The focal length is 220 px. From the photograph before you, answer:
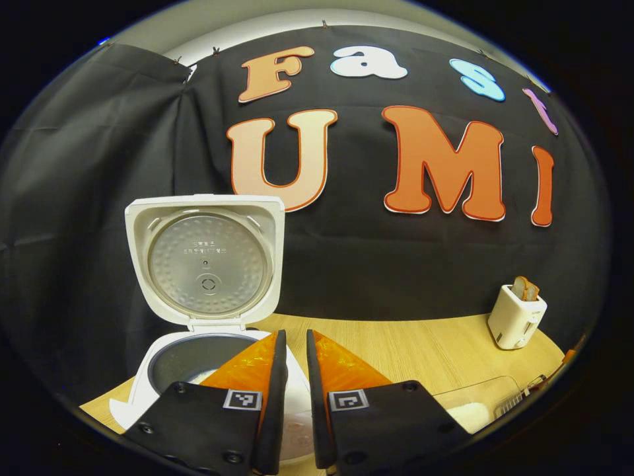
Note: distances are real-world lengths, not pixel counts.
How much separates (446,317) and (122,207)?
113.5 centimetres

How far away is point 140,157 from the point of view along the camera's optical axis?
51.2 cm

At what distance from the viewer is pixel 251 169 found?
1.842 ft

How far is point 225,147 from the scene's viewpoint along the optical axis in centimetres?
61.0

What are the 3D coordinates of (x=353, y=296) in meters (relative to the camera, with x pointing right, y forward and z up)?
(0.111, 0.597, -0.195)

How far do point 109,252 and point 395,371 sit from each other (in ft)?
2.97

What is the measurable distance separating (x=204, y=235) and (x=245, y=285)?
118mm

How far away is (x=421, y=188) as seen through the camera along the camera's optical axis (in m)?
0.45

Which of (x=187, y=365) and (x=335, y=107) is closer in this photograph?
(x=187, y=365)

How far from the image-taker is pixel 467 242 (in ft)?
1.55

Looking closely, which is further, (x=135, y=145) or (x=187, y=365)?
(x=135, y=145)

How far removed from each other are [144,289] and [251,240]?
0.22m

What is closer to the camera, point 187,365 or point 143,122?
point 187,365

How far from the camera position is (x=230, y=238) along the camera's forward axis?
0.972 ft

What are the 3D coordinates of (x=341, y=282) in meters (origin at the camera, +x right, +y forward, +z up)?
(0.070, 0.583, -0.142)

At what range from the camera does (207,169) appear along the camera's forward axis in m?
0.68

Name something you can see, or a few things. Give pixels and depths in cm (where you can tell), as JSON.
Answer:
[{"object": "rice cooker", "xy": [169, 370], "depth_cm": 21.6}, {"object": "clear container", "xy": [476, 400]}, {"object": "white toaster", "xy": [516, 318]}, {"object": "wooden table", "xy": [426, 350], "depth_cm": 44.8}]

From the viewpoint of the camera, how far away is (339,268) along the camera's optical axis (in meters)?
0.57
